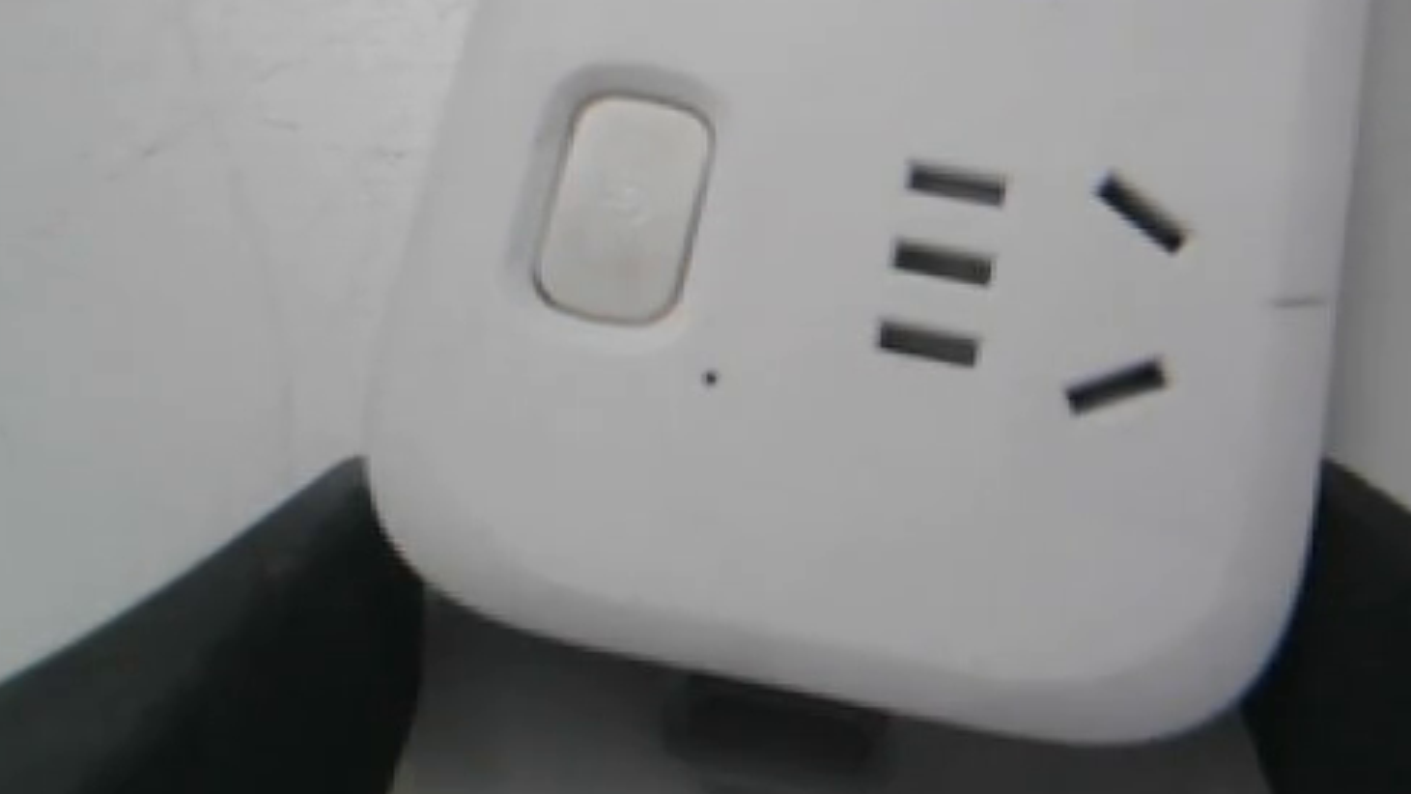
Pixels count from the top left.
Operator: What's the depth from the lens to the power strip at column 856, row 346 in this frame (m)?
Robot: approximately 0.094 m
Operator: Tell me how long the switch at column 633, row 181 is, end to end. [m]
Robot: approximately 0.015 m
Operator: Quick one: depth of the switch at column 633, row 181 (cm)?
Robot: approximately 9.8 cm
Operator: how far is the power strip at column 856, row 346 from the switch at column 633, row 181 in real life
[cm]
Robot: approximately 1.9 cm
